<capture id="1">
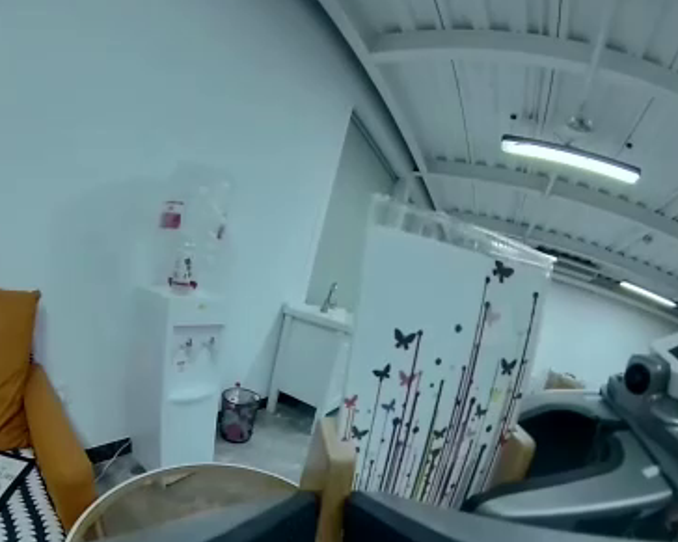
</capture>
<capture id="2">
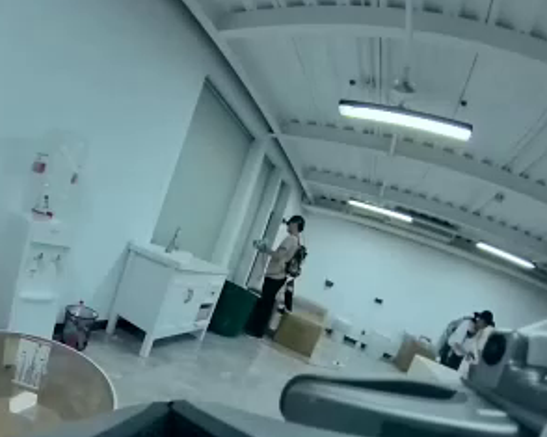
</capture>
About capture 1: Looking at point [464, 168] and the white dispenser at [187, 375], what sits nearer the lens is the white dispenser at [187, 375].
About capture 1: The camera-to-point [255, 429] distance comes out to 148cm.
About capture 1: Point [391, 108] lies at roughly 248cm from the camera.
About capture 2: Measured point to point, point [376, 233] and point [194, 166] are 423cm apart.
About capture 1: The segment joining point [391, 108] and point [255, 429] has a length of 279cm.
